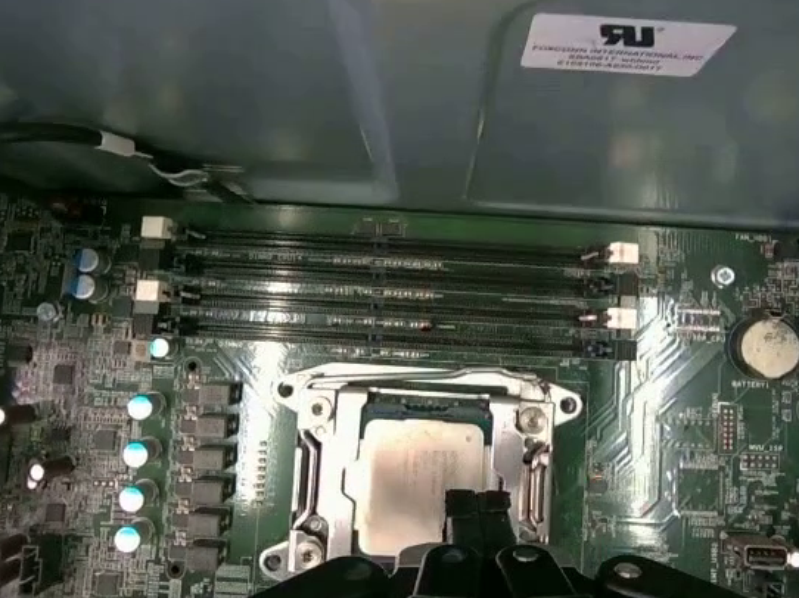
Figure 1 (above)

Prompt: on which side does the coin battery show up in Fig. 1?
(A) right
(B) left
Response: A

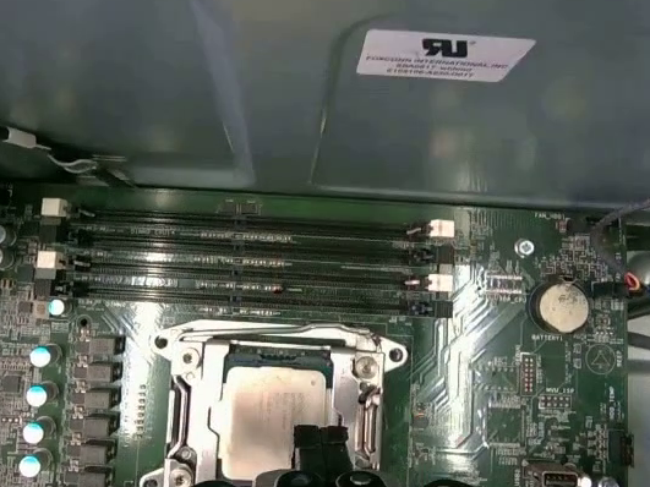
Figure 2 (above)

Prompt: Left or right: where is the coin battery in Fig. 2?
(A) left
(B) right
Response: B

